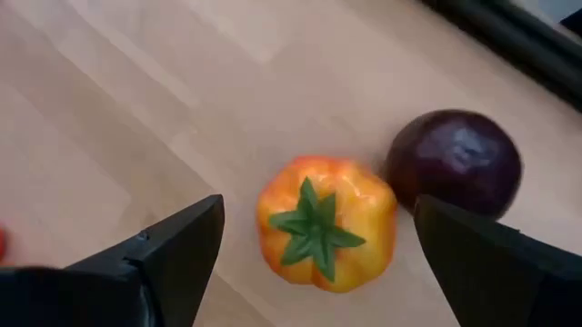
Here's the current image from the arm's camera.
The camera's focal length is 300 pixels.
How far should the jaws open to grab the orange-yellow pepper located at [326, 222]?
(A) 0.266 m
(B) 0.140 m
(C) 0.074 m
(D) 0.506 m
(C) 0.074 m
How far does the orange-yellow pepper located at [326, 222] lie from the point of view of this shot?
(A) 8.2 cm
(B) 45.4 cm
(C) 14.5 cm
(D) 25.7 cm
(C) 14.5 cm
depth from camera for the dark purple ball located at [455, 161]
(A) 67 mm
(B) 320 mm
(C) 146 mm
(C) 146 mm
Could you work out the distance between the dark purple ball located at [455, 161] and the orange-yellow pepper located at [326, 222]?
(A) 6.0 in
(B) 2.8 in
(B) 2.8 in
